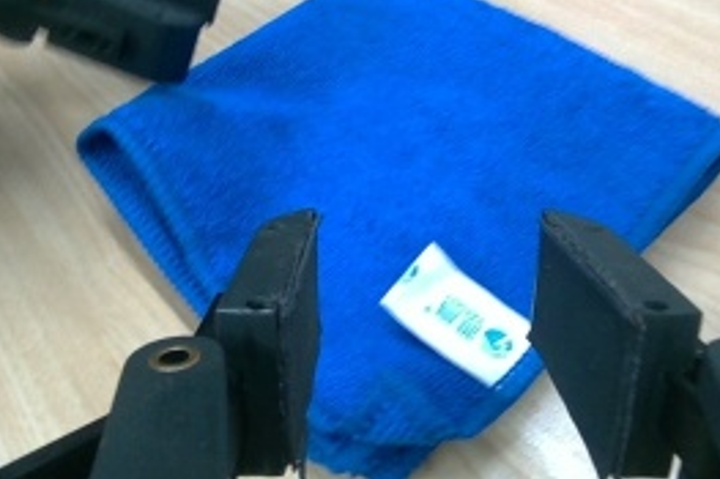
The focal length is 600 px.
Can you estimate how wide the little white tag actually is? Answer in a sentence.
I'd estimate 2.0 centimeters.

